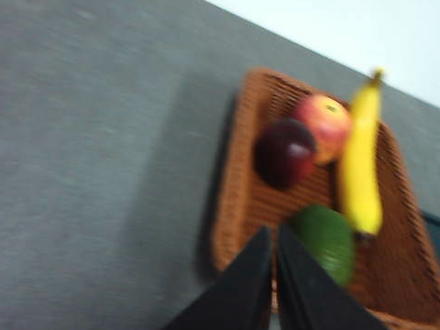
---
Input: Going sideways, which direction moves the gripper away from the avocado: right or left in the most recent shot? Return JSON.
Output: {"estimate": "left"}
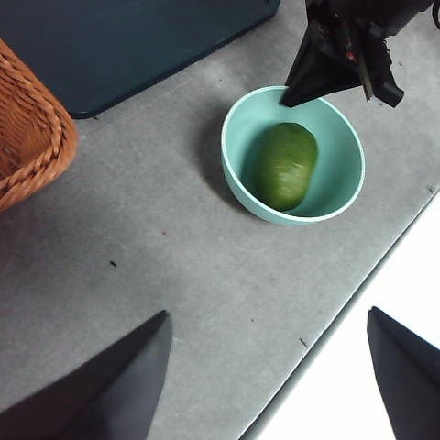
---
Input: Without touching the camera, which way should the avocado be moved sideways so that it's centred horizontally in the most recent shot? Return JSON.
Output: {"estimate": "left"}
